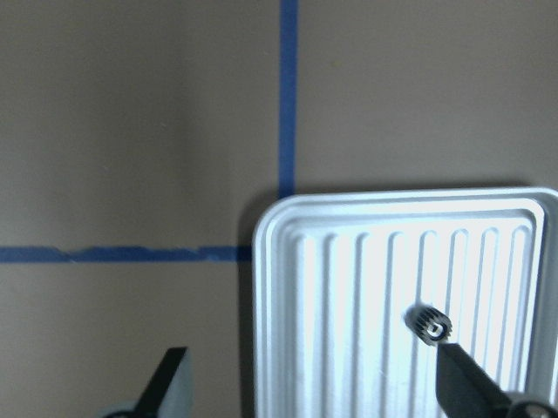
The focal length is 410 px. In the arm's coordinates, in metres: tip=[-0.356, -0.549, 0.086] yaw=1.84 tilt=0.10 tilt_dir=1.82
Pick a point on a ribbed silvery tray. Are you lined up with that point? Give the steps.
Ribbed silvery tray: pixel (343, 261)
Where the gripper would land: (286, 288)
Gap right in the picture ~ 0.035 m
Gap up in the picture ~ 0.015 m
Picture right, in the arm's axes = (cos(yaw), sin(yaw)) = (cos(1.84), sin(1.84)) = (-0.266, 0.964)
Picture up, in the arm's axes = (-sin(yaw), cos(yaw)) = (-0.964, -0.266)
Move = gap right * picture right + gap up * picture up = 0.035 * (-0.266, 0.964) + 0.015 * (-0.964, -0.266) = (-0.024, 0.030) m
New position = tip + move = (-0.356, -0.549) + (-0.024, 0.030) = (-0.380, -0.519) m
Length of the move = sqrt((-0.024)**2 + 0.030**2) = 0.038 m
Lined up (within 0.02 m)? 0.038 >= 0.02, so no
